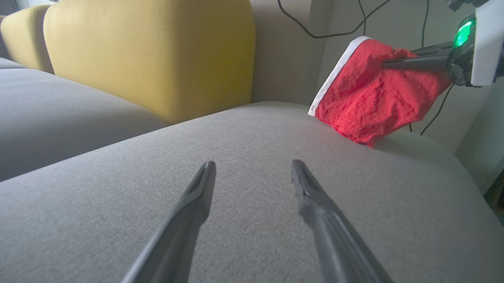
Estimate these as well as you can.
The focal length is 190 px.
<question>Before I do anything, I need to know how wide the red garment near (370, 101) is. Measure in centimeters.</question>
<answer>15.1 cm.</answer>
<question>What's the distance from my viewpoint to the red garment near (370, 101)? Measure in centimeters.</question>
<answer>29.9 cm.</answer>
